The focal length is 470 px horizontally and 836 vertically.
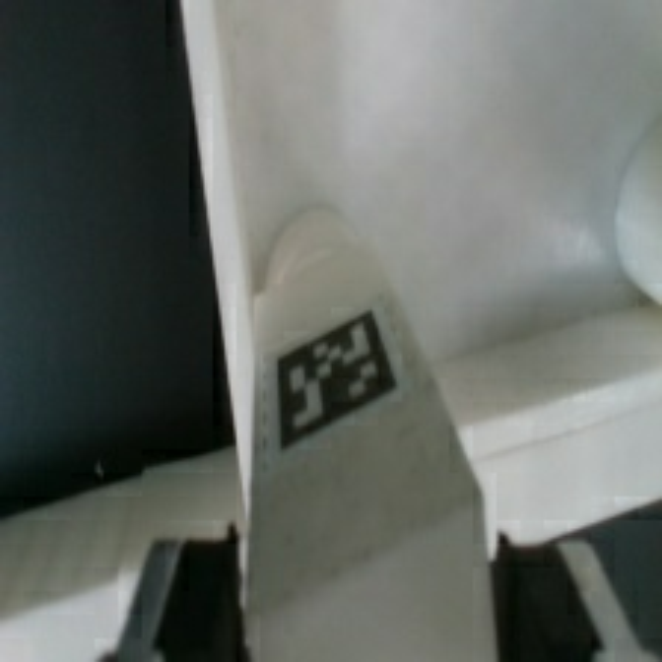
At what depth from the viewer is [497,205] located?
0.489 feet

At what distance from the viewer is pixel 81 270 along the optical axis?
0.450 feet

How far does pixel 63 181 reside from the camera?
0.131 meters

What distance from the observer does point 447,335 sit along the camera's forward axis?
0.156m

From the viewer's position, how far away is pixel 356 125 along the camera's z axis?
0.138m

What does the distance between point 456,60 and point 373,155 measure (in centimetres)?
2.8

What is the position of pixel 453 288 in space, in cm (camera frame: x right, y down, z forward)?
(3.9, -0.7, 15.3)

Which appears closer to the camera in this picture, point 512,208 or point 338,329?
point 338,329

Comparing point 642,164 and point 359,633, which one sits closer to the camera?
point 359,633

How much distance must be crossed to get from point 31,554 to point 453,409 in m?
0.127

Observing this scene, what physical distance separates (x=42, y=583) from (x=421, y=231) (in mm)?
123

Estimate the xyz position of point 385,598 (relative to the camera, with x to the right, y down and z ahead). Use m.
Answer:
(0.007, 0.020, 0.061)

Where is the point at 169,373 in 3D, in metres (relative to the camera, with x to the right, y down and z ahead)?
(-0.052, 0.009, 0.147)

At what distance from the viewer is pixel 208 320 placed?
145 millimetres

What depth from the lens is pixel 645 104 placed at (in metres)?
0.147

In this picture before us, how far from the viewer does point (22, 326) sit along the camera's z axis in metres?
0.138

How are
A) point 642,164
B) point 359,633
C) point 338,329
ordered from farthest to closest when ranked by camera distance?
point 642,164, point 338,329, point 359,633

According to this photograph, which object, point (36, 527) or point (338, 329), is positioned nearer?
point (338, 329)

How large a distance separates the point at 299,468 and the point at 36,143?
102mm

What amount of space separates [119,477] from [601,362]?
154mm

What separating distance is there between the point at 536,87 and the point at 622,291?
0.054 metres

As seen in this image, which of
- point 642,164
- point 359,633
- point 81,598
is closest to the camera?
point 359,633

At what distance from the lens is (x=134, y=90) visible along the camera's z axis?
129 millimetres
